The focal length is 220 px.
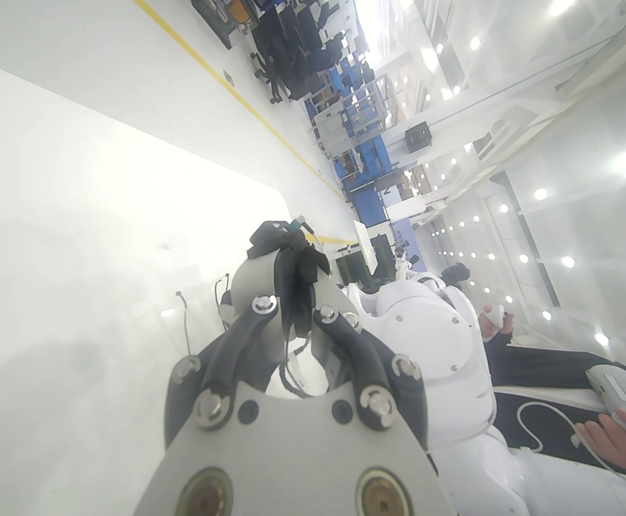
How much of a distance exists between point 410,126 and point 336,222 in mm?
2533

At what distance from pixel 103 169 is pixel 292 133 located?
3.764 m

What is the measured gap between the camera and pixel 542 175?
419.7cm

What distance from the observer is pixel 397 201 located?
5784 millimetres

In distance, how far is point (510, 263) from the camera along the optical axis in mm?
5255

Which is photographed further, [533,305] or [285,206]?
[533,305]

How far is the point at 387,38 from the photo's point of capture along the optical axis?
4801mm

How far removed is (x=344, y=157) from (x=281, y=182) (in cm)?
322.2

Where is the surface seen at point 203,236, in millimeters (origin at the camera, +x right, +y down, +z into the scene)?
(-168, -34, 375)

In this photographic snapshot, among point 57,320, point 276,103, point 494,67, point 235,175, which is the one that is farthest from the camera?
point 494,67

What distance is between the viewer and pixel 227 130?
1.866m

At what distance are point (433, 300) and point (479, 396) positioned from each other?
103 mm

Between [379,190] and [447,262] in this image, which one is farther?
[447,262]

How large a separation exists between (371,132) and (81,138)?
17.855 ft

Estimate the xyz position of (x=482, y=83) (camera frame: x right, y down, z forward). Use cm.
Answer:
(364.6, -347.2, 437.9)

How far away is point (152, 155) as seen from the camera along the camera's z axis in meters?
0.336

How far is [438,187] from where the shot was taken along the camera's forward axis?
6.096 metres

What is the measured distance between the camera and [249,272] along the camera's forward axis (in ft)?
0.427

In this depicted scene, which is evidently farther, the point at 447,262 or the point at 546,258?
the point at 447,262

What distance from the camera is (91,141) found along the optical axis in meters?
0.266

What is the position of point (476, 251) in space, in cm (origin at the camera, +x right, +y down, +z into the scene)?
(475.0, -13.7, 591.6)

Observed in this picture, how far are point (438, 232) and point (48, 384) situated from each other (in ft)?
24.450

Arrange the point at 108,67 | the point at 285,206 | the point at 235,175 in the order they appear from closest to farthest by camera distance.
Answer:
the point at 235,175 → the point at 285,206 → the point at 108,67
